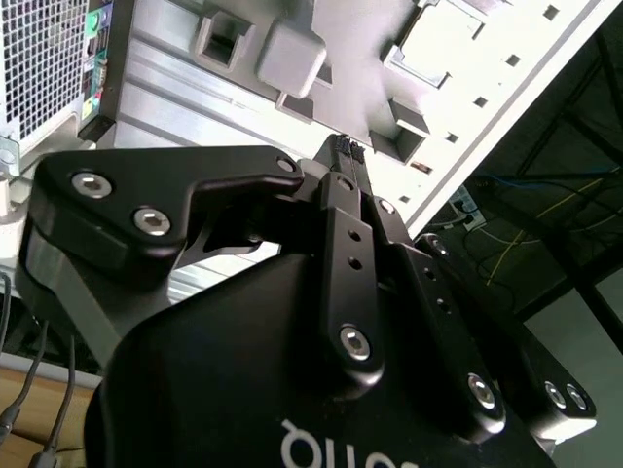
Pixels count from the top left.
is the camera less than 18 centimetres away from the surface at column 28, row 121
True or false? false
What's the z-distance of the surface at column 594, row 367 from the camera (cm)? 147.4 centimetres
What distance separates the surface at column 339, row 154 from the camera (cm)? 15.9 centimetres
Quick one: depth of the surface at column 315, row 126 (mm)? 363 millimetres
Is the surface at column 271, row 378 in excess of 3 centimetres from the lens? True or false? true
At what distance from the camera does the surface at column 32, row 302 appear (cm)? 8.8 centimetres
